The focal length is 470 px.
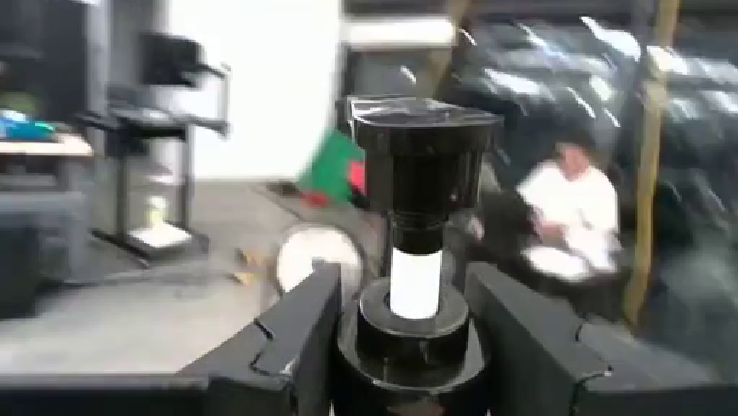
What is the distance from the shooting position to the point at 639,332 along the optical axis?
10.441 feet

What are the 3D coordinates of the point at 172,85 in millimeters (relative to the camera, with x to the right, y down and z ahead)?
(-1421, -881, 3341)

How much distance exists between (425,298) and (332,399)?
0.027 metres

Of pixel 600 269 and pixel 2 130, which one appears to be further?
pixel 2 130

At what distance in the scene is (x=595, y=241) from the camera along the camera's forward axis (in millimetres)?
2262

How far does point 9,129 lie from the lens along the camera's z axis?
2677 mm

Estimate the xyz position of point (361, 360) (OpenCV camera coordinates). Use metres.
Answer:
(-0.001, 0.028, 0.085)

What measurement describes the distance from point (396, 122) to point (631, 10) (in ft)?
12.289

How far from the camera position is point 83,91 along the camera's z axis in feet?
11.679

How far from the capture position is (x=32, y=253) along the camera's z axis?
2.590 metres

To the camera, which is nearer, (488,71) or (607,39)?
(607,39)

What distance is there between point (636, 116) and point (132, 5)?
4.223 metres

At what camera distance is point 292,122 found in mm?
5368

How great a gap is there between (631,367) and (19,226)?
10.463ft

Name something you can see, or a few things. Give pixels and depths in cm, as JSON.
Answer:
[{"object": "bottle", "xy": [419, 231], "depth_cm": 8.1}]

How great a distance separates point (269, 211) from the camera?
5142mm

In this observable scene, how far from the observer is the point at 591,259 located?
2.065 m

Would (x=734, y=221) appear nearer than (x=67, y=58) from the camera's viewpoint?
Yes
